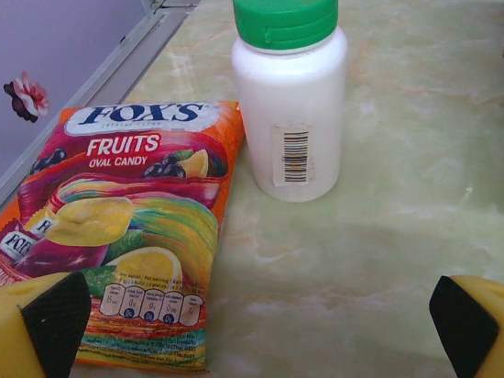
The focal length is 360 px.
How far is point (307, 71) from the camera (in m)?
0.135
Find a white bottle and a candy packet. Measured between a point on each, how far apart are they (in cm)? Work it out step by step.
White bottle: pixel (290, 93), depth ≈ 14.1 cm
Candy packet: pixel (119, 222), depth ≈ 16.5 cm
Gap across the image ≈ 9.4 cm
Depth gap = 16.5 - 14.1 = 2.4 cm
Total distance = √(gap across the image² + depth gap²) = √(9.4² + 2.4²) = 9.7 cm
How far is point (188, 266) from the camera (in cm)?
15.2
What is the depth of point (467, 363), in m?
0.079
